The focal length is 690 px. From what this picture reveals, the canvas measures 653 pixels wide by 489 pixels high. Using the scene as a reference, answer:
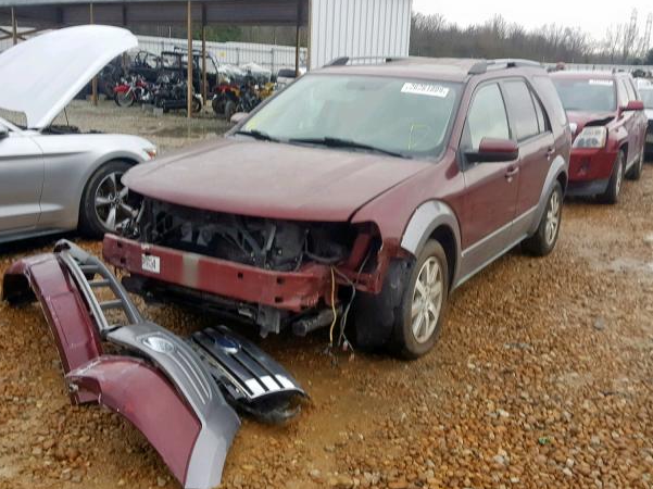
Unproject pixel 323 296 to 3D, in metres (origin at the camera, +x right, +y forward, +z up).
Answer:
(-0.02, 3.61, -0.27)

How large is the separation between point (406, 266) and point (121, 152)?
3.55 m

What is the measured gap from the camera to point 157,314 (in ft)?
15.3

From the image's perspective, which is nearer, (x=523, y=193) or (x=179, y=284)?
(x=179, y=284)

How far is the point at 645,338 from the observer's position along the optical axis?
15.6 ft

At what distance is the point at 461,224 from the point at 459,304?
1.03 m

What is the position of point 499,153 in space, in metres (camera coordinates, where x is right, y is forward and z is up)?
(1.09, 4.33, 0.57)

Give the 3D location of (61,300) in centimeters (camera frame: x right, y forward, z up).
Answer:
(-147, 384, -31)

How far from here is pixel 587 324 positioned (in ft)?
16.3

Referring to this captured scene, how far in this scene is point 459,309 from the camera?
16.8ft

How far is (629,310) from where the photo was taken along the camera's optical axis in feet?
17.4

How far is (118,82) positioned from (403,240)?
21103 millimetres

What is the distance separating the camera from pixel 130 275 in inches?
162

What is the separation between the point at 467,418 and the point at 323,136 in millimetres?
2086

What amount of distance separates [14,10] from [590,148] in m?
20.2

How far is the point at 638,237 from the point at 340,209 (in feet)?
17.7

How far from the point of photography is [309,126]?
4795 mm

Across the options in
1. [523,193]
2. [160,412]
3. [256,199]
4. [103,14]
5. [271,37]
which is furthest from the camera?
[271,37]

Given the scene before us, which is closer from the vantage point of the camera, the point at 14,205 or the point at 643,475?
the point at 643,475

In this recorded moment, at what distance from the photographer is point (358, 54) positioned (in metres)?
15.2

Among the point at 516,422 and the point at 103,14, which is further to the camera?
the point at 103,14

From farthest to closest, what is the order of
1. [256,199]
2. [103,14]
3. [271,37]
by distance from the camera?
[271,37]
[103,14]
[256,199]

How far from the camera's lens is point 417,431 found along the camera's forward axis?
11.1ft
